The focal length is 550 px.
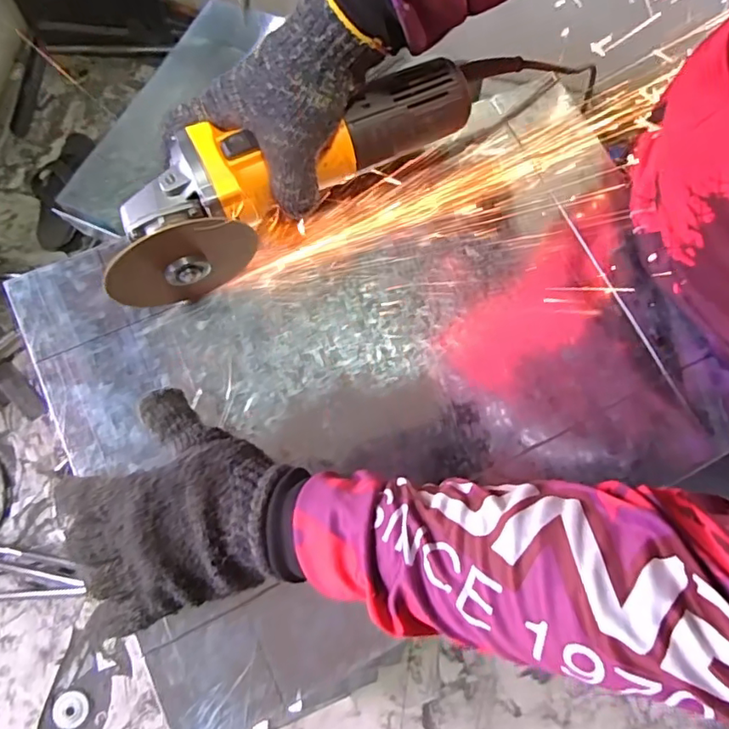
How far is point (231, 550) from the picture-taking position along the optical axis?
0.340m

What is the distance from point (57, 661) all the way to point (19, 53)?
139.3 centimetres

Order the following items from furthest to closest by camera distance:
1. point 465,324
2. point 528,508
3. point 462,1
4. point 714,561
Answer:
point 465,324 → point 462,1 → point 528,508 → point 714,561

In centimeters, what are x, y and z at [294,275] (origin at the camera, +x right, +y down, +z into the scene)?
(-5.6, -7.1, 43.9)

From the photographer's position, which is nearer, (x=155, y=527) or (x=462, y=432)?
(x=155, y=527)

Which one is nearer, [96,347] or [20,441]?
[96,347]

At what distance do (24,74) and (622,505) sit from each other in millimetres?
1687

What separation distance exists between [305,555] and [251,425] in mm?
123

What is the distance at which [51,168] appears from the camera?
51.75 inches

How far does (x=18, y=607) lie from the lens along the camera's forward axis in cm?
106.5

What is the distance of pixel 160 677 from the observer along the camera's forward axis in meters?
0.363

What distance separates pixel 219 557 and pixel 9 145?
1437 mm

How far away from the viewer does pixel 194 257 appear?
0.368 meters

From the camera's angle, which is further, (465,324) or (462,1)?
(465,324)

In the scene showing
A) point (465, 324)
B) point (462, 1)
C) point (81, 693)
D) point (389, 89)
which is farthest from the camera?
point (81, 693)

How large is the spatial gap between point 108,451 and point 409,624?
0.783ft

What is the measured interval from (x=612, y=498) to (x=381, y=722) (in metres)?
1.041

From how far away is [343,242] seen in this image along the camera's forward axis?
450 mm

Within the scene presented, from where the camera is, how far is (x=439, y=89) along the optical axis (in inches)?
15.57

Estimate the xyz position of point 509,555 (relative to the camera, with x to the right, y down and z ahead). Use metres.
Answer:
(0.066, 0.087, 0.256)

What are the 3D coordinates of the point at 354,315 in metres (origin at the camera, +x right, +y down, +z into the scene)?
(-0.008, -0.039, 0.433)

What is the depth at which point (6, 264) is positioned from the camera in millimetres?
1273

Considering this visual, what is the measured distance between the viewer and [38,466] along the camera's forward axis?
1142mm
